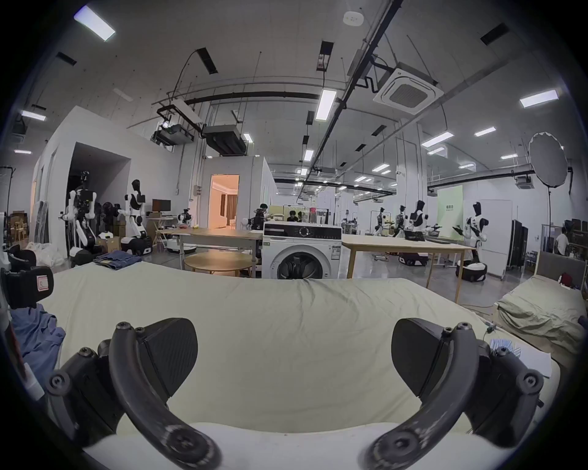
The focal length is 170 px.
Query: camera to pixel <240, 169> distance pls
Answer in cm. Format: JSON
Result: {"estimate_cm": 594.2}
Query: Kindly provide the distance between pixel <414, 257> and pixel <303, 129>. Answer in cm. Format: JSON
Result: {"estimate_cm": 712.7}
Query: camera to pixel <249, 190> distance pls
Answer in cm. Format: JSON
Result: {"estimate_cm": 603.5}
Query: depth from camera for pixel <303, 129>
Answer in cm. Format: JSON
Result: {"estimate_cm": 727.5}
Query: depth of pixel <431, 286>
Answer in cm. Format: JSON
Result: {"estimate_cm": 215.5}
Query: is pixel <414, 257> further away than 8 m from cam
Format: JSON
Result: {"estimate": false}
